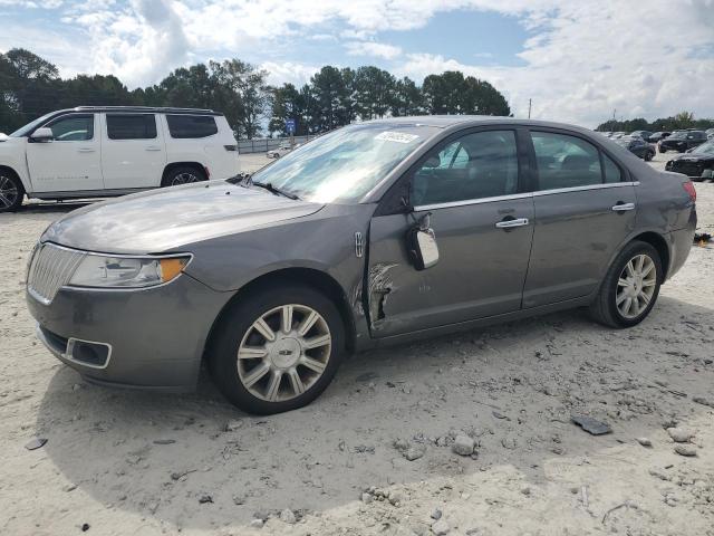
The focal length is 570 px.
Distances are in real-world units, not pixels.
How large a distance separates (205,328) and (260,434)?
0.61 metres

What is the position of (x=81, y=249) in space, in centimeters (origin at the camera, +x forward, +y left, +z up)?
(286, 137, 9)

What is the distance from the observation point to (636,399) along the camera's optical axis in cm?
343

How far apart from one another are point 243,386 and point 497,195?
2.00m

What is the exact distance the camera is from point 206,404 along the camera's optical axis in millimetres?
3234

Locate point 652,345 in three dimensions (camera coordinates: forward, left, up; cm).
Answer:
(427, -219, -58)

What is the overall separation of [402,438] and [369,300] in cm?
78

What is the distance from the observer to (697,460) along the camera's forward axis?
9.23ft

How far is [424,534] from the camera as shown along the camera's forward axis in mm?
2262

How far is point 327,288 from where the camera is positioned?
10.5 ft

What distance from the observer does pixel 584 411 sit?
3.27m

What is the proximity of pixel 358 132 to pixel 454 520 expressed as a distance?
8.83 ft

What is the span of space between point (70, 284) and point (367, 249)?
1520mm

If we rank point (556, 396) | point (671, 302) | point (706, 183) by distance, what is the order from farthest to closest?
point (706, 183), point (671, 302), point (556, 396)

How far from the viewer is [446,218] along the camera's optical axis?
3479 mm

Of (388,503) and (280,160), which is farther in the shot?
(280,160)

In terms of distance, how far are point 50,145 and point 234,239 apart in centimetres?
885

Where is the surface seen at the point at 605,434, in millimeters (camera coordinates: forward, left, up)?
(3025, -1307, -878)

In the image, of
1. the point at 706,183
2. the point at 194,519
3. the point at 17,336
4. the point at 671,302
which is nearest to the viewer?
the point at 194,519

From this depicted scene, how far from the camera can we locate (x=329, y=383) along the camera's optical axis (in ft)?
10.8

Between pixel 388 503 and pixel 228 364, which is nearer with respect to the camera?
pixel 388 503

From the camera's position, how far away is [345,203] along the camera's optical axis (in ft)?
10.7
